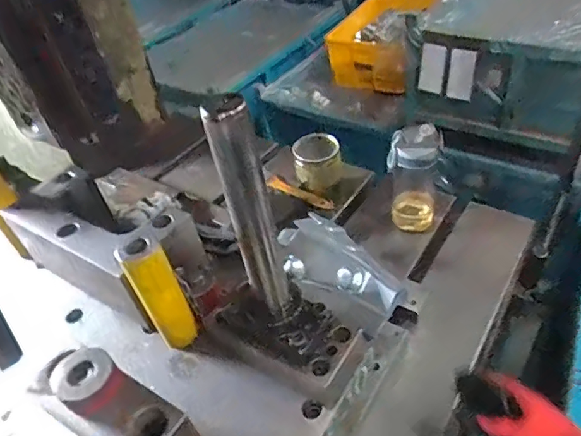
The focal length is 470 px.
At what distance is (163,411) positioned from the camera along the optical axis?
0.36 meters

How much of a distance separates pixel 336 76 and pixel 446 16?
1.815 ft

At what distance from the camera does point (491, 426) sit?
17.58 inches

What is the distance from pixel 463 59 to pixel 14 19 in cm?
137.3

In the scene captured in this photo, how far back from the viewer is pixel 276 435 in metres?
0.44

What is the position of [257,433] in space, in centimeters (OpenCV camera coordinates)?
(-3.0, 20.1, 44.3)

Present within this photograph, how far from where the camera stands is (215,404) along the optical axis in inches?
18.45

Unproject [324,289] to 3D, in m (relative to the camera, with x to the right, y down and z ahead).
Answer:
(0.045, 0.094, 0.622)

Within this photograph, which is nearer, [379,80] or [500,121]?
[500,121]

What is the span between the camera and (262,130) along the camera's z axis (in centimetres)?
234.9

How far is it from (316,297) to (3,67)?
1.380 feet

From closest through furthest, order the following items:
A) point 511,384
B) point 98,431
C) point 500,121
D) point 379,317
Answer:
point 98,431, point 511,384, point 379,317, point 500,121

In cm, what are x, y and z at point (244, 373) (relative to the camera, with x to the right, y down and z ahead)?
(-4.6, 15.9, 48.8)

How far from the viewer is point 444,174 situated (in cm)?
176.4

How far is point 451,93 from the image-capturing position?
162.7 centimetres

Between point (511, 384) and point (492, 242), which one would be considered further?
point (492, 242)

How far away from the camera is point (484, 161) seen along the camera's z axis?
1.60 m

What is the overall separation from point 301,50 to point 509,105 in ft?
4.80

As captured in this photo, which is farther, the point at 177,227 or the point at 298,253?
the point at 298,253

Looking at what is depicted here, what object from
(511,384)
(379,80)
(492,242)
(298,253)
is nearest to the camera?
(511,384)

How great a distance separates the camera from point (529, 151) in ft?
5.48

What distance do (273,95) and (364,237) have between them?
154.9cm

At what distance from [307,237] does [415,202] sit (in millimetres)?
231
